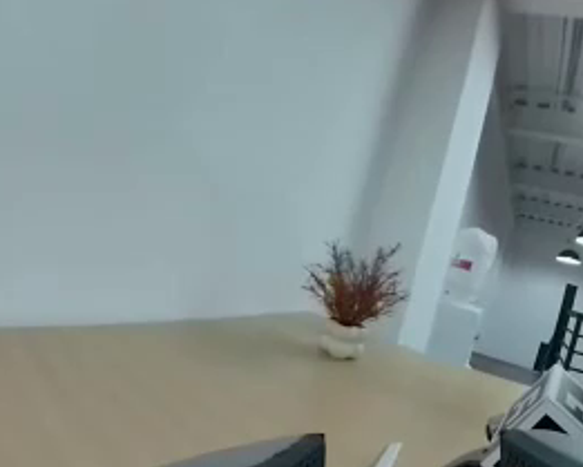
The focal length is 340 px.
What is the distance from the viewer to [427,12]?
4.105ft

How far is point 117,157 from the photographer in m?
0.630

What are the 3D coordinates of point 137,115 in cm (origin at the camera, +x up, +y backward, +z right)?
(21.6, -64.0, -29.2)

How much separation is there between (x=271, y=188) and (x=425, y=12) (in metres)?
1.055

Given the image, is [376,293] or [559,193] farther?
[559,193]

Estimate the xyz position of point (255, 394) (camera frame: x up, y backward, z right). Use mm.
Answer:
(-267, -554, -72)

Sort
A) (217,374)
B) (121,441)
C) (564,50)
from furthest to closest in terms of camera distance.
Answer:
(564,50) > (217,374) > (121,441)

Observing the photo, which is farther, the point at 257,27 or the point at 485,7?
the point at 485,7

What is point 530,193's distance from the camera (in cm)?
333.6

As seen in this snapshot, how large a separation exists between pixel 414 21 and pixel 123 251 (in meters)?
1.302

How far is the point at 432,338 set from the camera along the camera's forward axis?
1.712 metres

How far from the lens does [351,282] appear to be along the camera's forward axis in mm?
745

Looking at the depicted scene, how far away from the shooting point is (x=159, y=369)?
1.889ft

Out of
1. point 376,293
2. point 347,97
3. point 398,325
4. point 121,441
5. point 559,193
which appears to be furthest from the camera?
point 559,193

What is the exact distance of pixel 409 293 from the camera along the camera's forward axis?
48.53 inches

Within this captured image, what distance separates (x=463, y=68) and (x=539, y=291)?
11.355 ft

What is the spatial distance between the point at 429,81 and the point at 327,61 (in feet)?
1.849

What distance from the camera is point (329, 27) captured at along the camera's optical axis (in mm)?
931

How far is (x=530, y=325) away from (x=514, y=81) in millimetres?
2924

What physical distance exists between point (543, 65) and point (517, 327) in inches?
121.87

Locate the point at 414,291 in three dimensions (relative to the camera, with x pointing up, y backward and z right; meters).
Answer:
(-0.229, -1.257, 0.475)

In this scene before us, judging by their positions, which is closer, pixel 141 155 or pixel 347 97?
pixel 141 155

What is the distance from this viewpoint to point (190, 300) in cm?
83.1
